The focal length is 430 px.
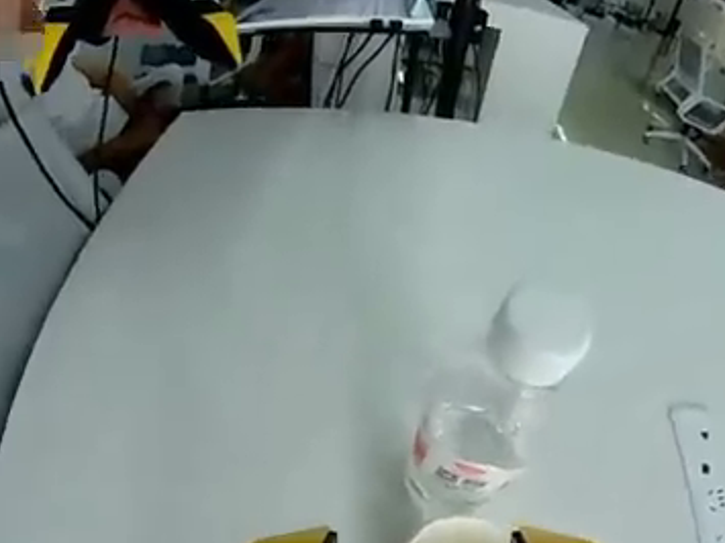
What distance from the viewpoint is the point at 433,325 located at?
34.0cm

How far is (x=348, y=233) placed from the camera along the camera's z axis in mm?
411

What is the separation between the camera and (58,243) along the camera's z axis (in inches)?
14.86

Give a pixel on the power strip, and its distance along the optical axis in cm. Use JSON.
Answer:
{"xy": [715, 529], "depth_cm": 20.8}

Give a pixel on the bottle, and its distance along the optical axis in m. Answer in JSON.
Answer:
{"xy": [487, 427], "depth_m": 0.150}

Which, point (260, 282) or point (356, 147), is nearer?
point (260, 282)

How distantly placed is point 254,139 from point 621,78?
432.6cm

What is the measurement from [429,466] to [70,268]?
0.421 m

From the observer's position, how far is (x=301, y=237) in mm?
403

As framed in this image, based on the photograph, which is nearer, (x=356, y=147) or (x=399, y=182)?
(x=399, y=182)

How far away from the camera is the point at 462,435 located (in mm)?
159

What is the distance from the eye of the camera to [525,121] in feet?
6.367

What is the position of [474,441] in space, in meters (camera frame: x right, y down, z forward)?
(0.044, 0.067, 0.156)

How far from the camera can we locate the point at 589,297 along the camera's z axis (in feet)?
1.224

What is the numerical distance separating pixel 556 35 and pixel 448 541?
203.4 centimetres

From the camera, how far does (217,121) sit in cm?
57.0

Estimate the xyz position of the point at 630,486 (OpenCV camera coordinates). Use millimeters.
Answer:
(196, 155, 243)

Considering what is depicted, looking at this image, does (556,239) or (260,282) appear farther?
(556,239)

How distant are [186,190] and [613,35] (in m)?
5.361
